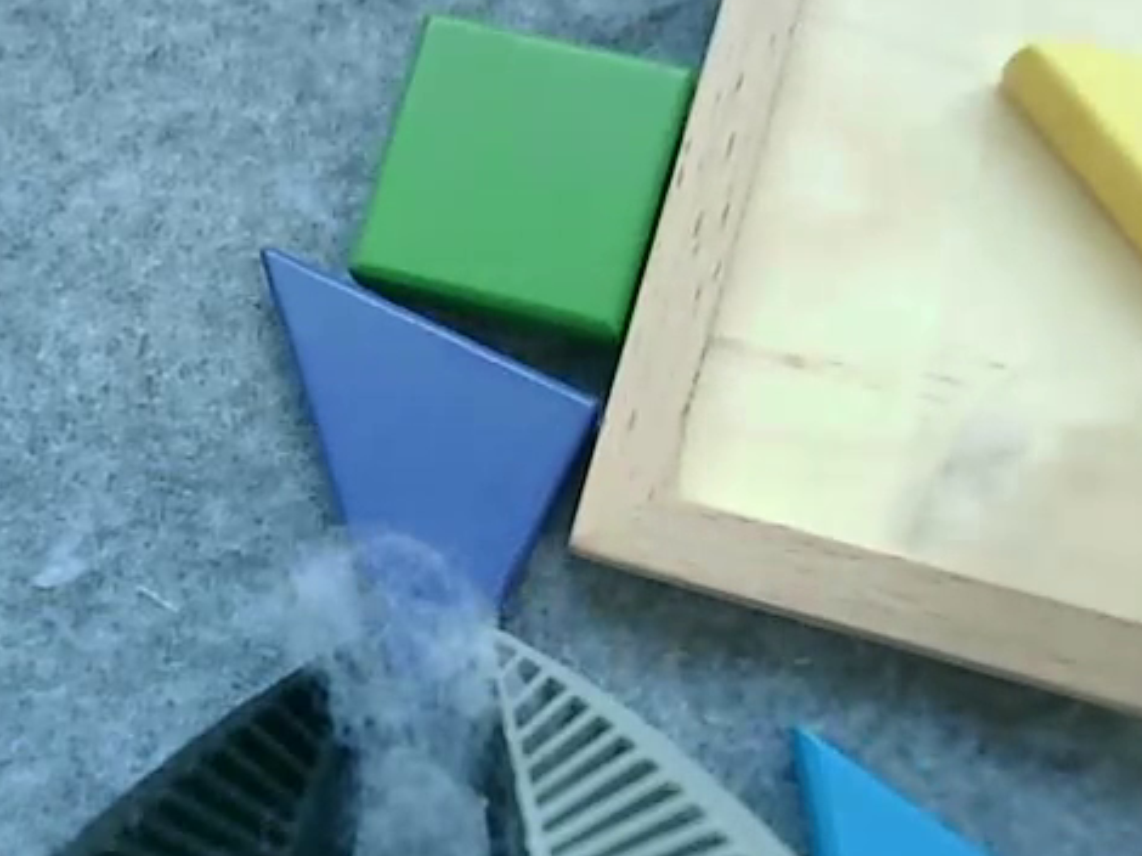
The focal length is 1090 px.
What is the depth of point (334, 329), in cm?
13.4
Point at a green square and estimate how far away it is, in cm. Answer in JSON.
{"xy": [526, 169], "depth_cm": 13.3}
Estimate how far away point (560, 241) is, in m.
0.131
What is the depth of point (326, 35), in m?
0.148
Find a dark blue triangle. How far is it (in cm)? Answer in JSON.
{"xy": [436, 417], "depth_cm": 13.1}
